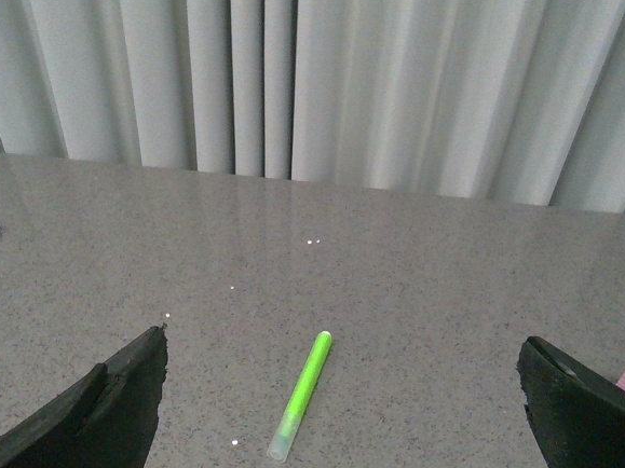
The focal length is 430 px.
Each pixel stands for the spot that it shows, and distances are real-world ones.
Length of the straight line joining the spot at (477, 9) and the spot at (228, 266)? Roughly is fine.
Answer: Roughly 49 cm.
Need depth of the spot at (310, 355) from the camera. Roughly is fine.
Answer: Roughly 39 cm.
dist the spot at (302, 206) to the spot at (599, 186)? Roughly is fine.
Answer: Roughly 47 cm.
